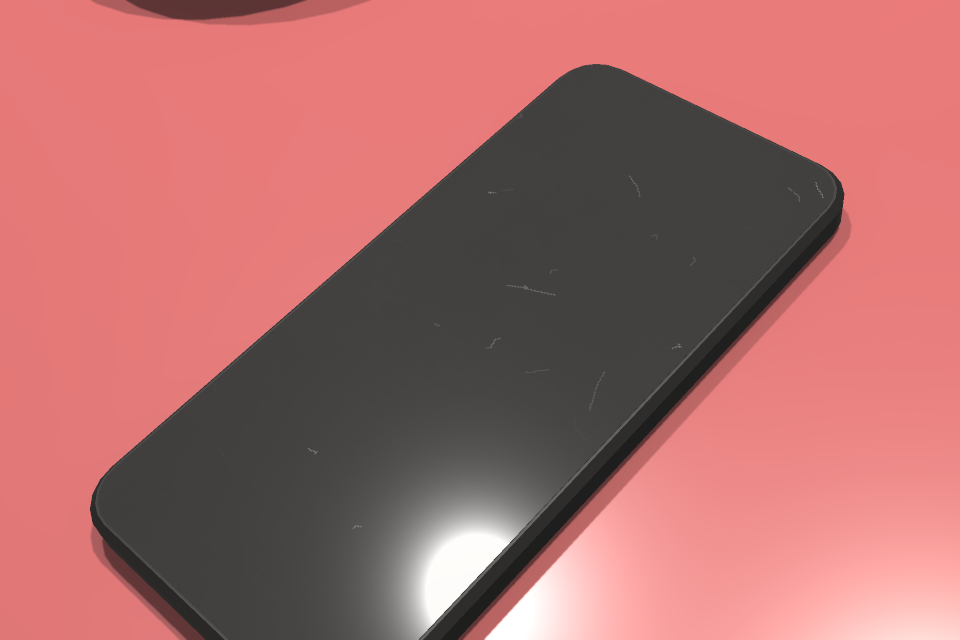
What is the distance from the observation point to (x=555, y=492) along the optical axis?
21.0 cm

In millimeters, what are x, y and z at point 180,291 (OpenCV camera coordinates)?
(-62, -6, 260)

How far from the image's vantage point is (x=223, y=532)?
0.214 meters

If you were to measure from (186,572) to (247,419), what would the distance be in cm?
3.1

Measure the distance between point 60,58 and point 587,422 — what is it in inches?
6.95

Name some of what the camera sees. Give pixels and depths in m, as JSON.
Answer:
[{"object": "phone", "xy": [468, 372], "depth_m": 0.228}]

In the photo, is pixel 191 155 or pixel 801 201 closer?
pixel 801 201

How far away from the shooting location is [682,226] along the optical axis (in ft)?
0.793

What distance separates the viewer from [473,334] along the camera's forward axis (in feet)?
0.763

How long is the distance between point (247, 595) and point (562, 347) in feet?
0.229

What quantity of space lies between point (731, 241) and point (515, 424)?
0.183 ft

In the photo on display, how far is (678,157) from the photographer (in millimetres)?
253

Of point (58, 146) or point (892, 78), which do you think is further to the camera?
point (58, 146)

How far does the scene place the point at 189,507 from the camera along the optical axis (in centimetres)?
21.8

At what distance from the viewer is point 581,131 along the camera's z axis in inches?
10.29

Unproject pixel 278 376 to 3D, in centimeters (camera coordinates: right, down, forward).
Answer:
(-3.7, 1.0, 23.3)

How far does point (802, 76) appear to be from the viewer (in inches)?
10.79

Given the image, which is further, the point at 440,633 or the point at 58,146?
the point at 58,146
